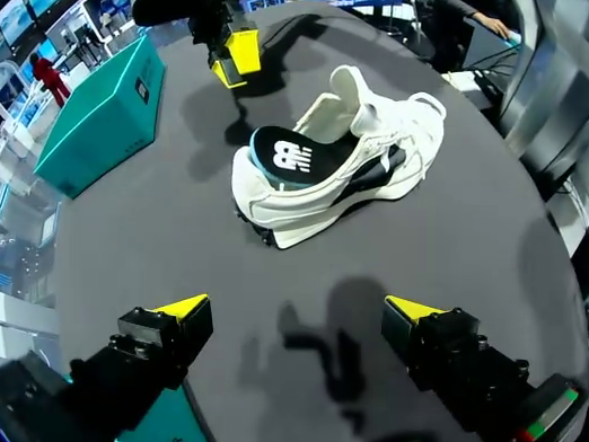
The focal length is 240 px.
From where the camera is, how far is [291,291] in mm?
260

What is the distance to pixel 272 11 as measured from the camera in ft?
2.004

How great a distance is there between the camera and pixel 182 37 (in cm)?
65.6

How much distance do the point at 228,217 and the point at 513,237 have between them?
15.87 inches

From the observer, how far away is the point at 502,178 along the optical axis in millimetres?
263

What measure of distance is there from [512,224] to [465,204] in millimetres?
91

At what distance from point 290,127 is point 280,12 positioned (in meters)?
0.629

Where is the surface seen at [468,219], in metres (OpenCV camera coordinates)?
(0.228, -0.001, 0.253)

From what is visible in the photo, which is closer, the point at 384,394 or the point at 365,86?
the point at 365,86

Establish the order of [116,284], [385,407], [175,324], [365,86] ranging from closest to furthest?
[175,324], [365,86], [385,407], [116,284]

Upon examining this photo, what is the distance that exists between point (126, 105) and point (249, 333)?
414mm

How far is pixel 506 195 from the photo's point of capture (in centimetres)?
25.2

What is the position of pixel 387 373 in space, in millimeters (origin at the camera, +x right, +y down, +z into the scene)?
(98, 168, 207)

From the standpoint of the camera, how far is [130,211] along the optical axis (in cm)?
34.4

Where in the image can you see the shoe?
(344, 158)

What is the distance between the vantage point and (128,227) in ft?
1.088

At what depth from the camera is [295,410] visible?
0.206m

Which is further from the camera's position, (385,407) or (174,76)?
(174,76)
